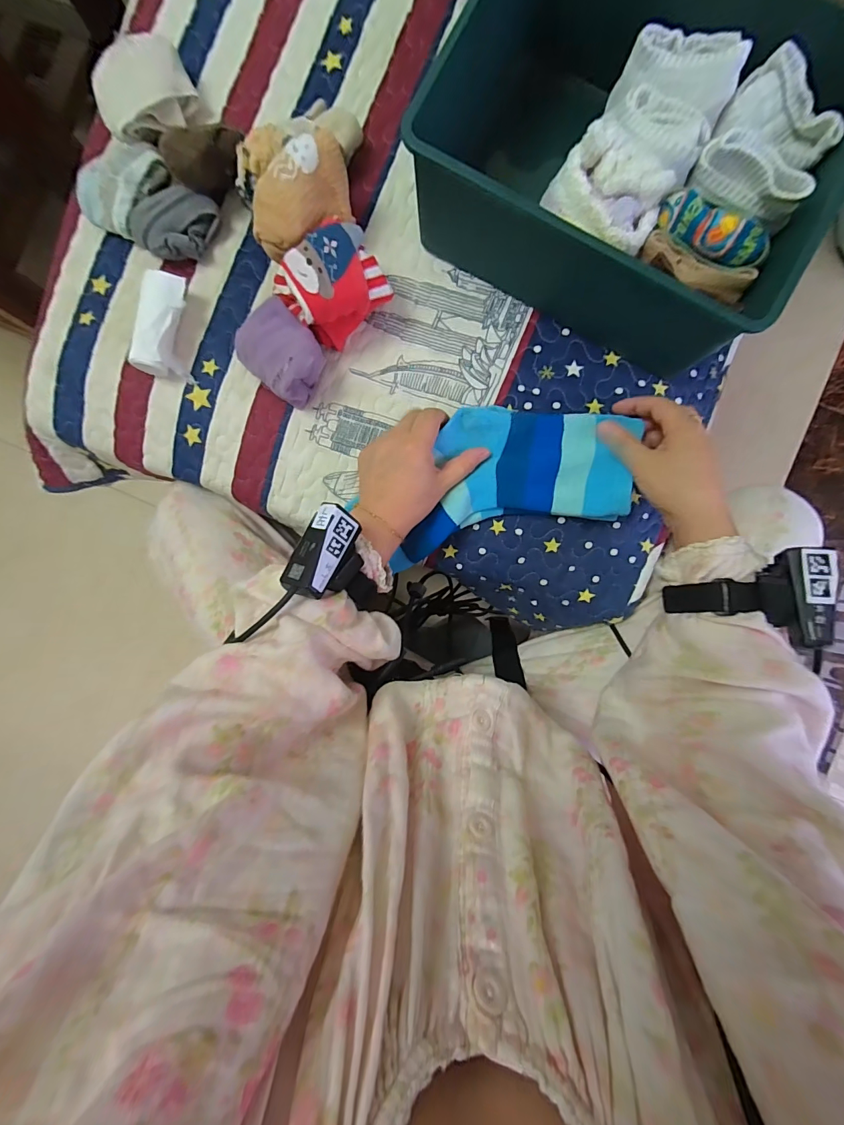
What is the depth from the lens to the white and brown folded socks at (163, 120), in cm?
39.8
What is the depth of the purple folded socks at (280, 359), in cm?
39.0
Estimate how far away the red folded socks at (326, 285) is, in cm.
38.3
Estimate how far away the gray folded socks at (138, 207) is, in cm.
41.5
